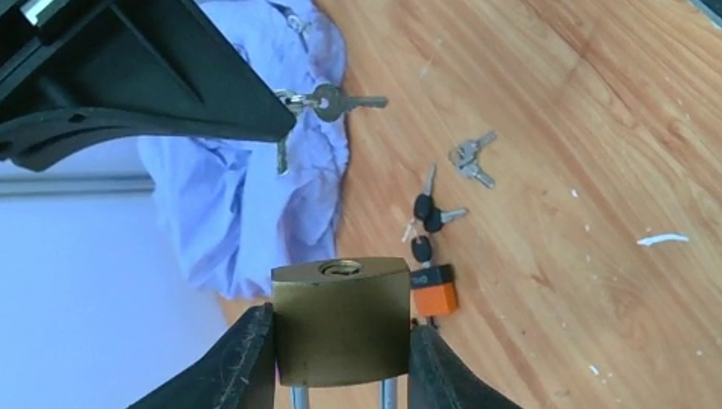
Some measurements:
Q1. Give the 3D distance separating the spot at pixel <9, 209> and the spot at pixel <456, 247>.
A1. 69.9 cm

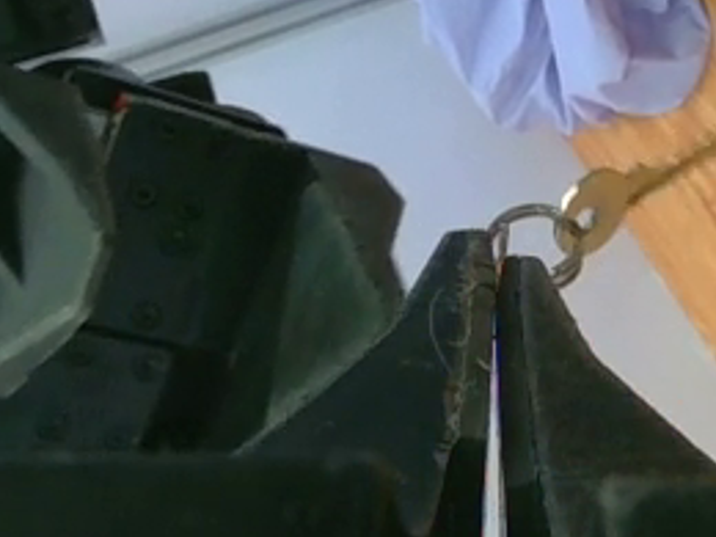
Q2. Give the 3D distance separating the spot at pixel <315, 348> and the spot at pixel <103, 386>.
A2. 5.9 cm

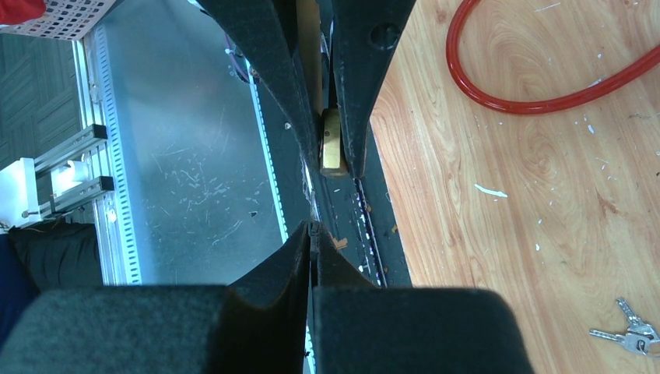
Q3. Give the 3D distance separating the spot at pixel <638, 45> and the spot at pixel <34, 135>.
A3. 340.6 cm

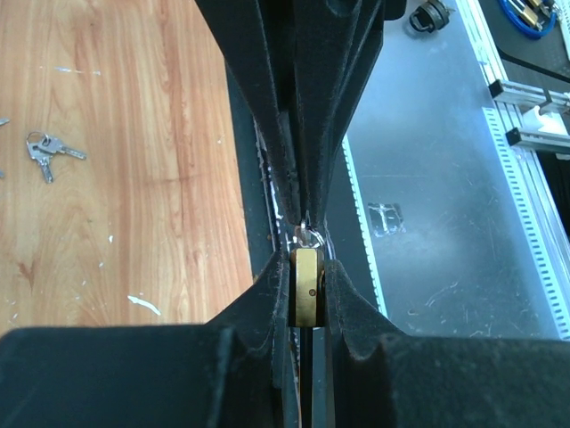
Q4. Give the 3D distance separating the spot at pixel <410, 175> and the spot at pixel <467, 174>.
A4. 13.1 cm

